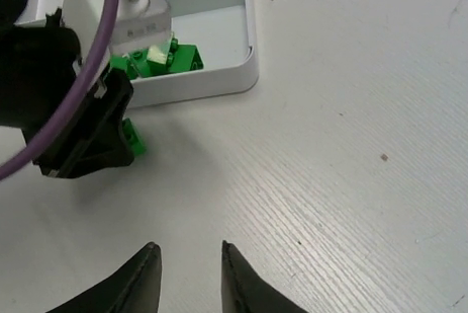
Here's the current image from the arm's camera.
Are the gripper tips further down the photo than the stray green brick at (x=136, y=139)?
yes
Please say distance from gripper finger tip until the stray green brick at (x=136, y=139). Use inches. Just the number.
9.9
